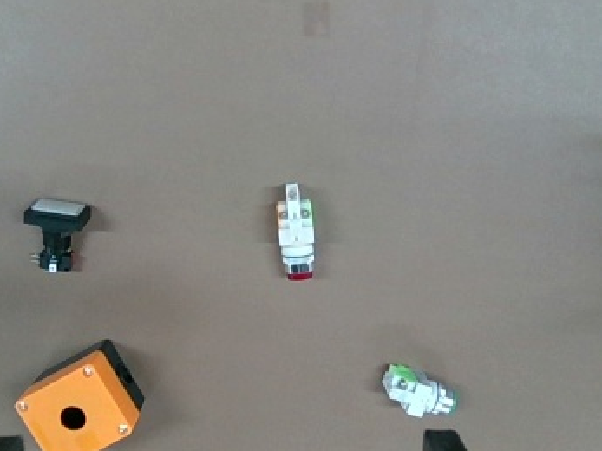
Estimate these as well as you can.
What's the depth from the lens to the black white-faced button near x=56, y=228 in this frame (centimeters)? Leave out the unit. 56.1
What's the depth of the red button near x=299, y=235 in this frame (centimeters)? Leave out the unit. 57.2
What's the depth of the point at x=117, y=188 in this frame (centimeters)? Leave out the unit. 59.1
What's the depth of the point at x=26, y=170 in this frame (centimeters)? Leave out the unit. 58.5
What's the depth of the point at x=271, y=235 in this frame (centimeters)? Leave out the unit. 60.6
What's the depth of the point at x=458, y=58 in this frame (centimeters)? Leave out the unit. 58.4
